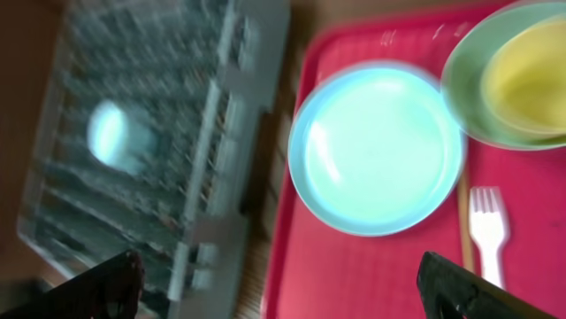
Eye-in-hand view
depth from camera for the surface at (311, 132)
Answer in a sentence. The surface at (311, 132) has a depth from the camera of 0.36 meters.
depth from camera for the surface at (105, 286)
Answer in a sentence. The surface at (105, 286) has a depth from the camera of 0.08 meters.
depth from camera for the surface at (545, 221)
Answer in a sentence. The surface at (545, 221) has a depth from the camera of 0.24 meters.
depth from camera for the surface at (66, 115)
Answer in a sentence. The surface at (66, 115) has a depth from the camera of 0.59 meters.
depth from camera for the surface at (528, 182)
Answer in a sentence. The surface at (528, 182) has a depth from the camera of 0.25 meters.
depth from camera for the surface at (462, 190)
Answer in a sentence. The surface at (462, 190) has a depth from the camera of 0.27 meters.
